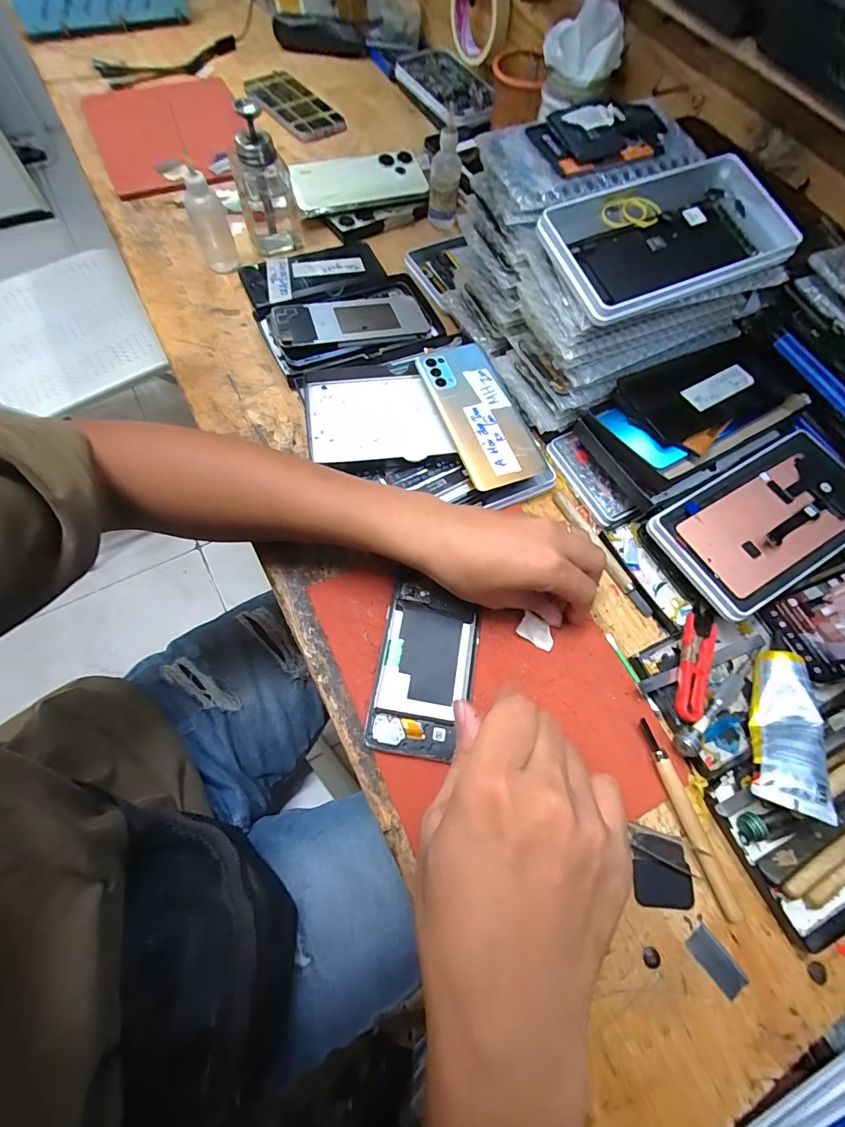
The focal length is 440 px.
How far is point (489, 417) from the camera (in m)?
0.399
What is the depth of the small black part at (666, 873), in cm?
30.4
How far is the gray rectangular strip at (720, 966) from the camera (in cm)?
28.5
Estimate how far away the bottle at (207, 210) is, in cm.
47.2
